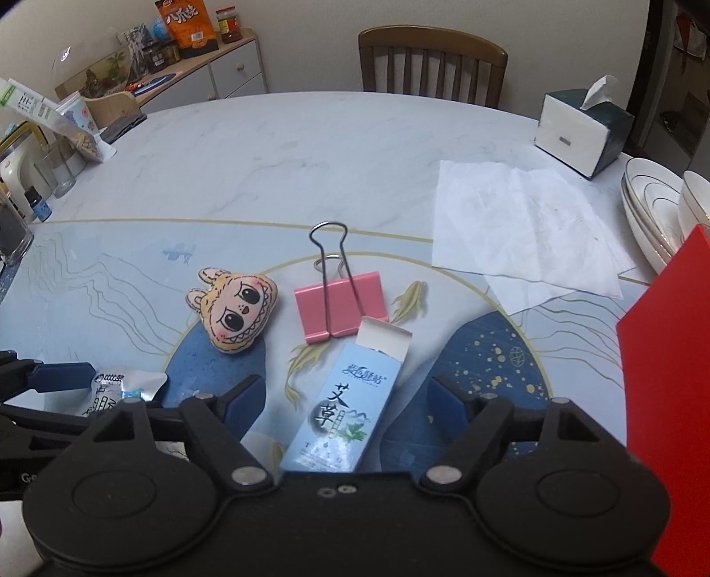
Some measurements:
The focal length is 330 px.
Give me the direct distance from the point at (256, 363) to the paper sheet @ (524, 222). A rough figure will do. 23 cm
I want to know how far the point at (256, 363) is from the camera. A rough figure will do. 20 cm
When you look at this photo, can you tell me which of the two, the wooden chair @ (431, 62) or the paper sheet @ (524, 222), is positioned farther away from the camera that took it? the wooden chair
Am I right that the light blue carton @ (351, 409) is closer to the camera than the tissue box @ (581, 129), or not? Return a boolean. true
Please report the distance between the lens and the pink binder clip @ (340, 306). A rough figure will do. 19 cm
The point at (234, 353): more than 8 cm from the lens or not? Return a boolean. true
